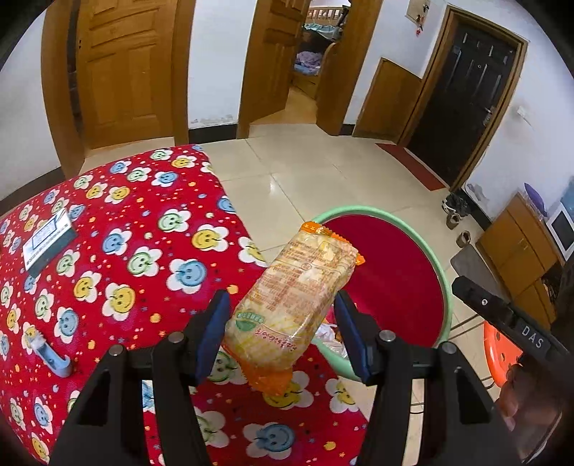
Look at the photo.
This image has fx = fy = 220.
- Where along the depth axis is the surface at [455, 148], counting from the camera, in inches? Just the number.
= 64.7
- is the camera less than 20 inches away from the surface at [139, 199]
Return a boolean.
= true
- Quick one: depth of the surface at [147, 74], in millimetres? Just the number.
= 936
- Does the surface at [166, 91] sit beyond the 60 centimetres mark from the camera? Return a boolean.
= true
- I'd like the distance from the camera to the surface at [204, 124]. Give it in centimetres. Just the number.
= 127.2
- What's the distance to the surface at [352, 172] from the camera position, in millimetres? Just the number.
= 1480
